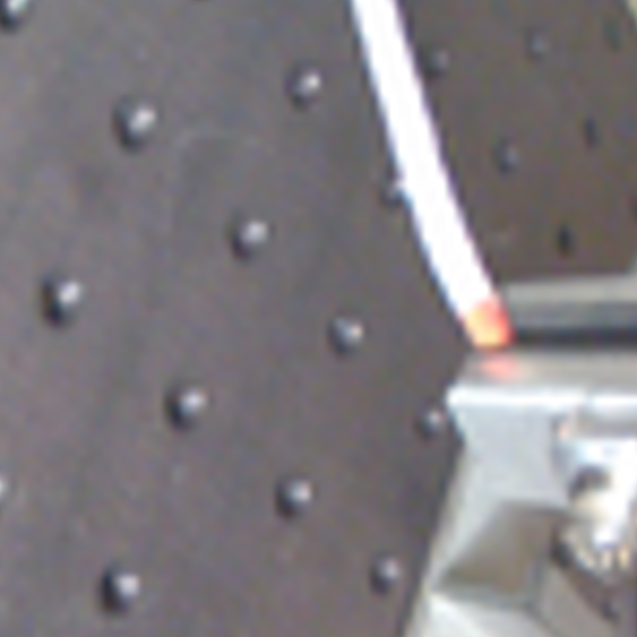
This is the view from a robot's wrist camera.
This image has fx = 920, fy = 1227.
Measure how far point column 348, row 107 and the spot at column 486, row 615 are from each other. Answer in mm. 77
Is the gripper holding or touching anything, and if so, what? The tip of a white strip with an orange-red end appears to meet the top of a silvery metal part, but it isn't clear that anything is being gripped.
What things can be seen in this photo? There is a dark dotted surface, a thin white strip with an orange-red tip, and a silvery metal part.
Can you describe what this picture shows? It is a blurry close-up of a dark grey-brown surface dotted with small round bumps or holes, with a white strip coming down from the top to a silvery metal part on the right.
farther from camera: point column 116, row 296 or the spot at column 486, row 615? spot at column 486, row 615
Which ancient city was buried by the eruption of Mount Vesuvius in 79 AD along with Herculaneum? Pompeii was buried along with Herculaneum when Mount Vesuvius erupted in 79 AD.
